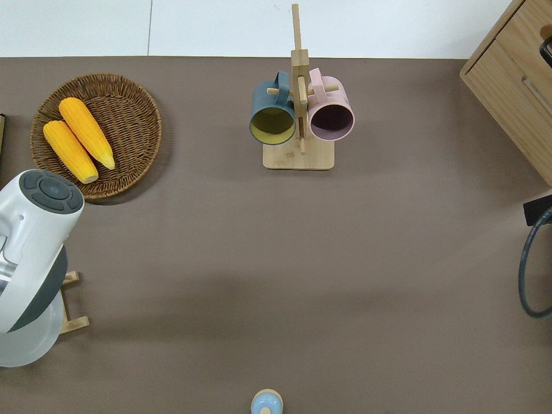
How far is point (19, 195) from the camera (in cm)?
43.6
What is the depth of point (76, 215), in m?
0.468
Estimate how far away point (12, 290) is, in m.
0.409
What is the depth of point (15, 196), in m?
0.437
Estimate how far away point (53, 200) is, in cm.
45.0
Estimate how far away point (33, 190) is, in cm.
44.2
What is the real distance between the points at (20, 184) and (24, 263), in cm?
8.8
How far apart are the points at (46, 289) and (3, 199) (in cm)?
11.4
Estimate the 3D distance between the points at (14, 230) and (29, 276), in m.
0.054
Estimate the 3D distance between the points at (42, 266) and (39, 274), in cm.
1.0
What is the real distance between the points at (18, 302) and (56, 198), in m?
0.118
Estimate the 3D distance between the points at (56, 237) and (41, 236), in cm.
1.7
